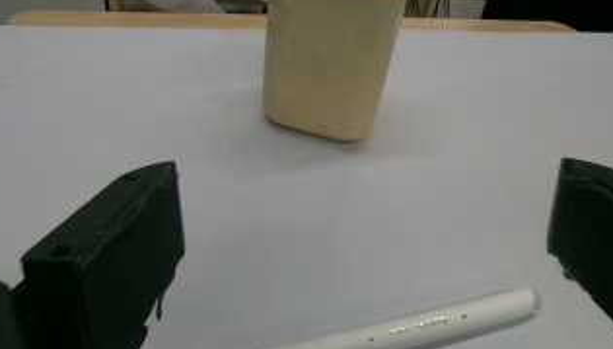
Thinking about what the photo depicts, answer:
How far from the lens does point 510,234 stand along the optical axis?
0.260m

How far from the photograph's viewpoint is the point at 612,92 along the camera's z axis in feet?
1.473

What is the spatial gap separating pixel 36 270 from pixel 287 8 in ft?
0.715

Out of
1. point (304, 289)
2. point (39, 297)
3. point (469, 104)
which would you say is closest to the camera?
point (39, 297)

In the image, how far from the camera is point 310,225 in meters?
0.245

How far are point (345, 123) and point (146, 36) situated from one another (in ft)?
0.758

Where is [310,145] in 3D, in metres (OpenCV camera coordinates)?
(0.003, -0.021, 0.304)

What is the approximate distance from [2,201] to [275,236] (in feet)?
0.480

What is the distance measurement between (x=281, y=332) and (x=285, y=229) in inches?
2.43

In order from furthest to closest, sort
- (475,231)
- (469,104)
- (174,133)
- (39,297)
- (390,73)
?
1. (390,73)
2. (469,104)
3. (174,133)
4. (475,231)
5. (39,297)

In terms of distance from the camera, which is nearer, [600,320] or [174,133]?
[600,320]

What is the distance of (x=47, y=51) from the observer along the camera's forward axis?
355 millimetres

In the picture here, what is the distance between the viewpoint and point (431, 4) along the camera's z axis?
5.490 feet

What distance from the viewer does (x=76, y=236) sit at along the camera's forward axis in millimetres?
67

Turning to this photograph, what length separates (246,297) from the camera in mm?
205

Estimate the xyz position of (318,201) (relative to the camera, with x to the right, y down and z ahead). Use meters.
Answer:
(0.007, 0.016, 0.261)

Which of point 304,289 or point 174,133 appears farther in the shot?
point 174,133

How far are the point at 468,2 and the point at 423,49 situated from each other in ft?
4.920

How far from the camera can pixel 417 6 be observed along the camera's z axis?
1662 millimetres

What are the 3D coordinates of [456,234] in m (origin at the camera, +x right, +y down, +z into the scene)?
(0.090, 0.036, 0.254)

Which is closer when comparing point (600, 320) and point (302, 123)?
point (600, 320)

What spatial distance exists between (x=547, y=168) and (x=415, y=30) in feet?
0.869

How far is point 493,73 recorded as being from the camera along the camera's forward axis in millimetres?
445
